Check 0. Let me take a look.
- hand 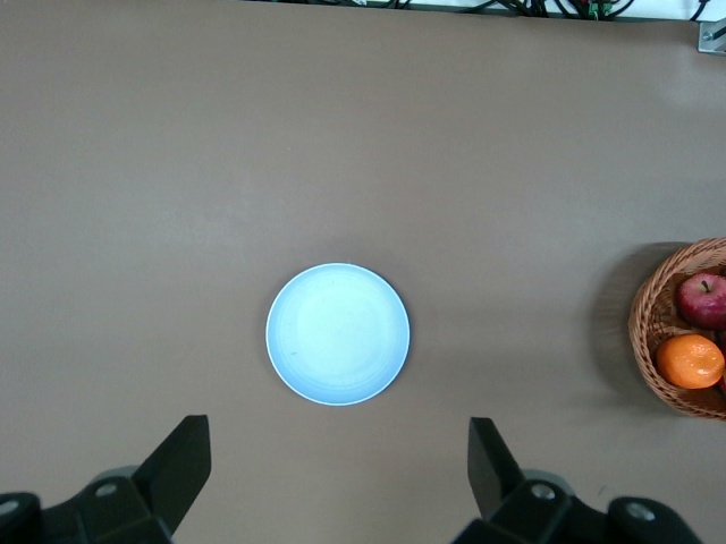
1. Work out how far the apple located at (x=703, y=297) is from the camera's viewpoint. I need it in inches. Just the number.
22.5
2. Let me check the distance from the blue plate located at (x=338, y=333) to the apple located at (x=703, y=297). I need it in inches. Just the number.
19.3
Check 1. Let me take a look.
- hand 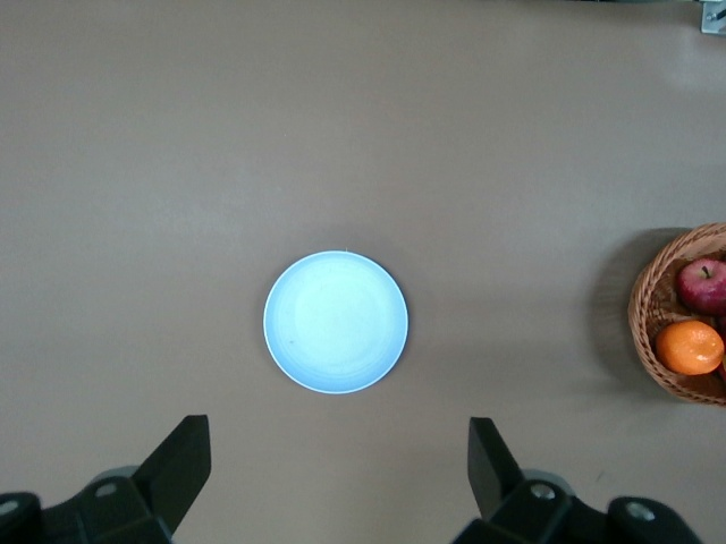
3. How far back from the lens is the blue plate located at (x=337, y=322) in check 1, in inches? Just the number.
24.8
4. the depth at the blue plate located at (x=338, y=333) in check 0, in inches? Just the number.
24.9
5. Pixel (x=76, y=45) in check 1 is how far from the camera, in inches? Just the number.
24.0
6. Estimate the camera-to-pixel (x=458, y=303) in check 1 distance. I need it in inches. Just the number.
25.0
